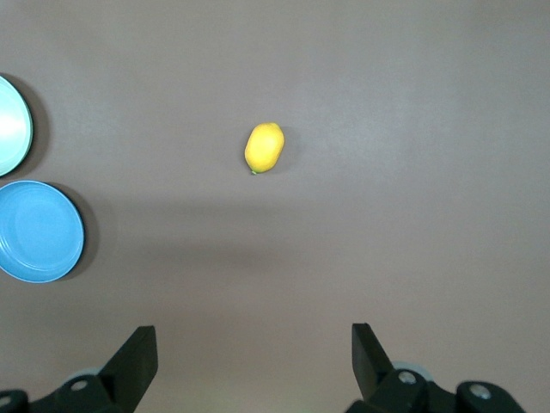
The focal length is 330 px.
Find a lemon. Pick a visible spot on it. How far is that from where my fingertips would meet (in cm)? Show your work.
Where the fingertips would meet: pixel (255, 329), depth ≈ 16.4 cm
Lemon: pixel (266, 141), depth ≈ 53.1 cm
Forward = object depth - fingertip depth = 53.1 - 16.4 = 36.7 cm
Right of the fingertips ≈ -0.6 cm
Down from the fingertips ≈ -16.5 cm
Straight-line distance = sqrt(forward^2 + right^2 + down^2) = sqrt(36.7^2 + (-0.6)^2 + (-16.5)^2) = 40.2 cm
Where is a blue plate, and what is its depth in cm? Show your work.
Position in the image: (40, 223)
Edges: (42, 182), (42, 282)
Size in pixels = 282 - 182 = 100 px
Real size ≈ 19.1 cm
Depth = focal length * real size / size in pixels = 330 * 19.1 / 100 = 63.0 cm
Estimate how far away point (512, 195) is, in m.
0.585
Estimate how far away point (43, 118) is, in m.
0.614
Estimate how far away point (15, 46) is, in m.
0.599
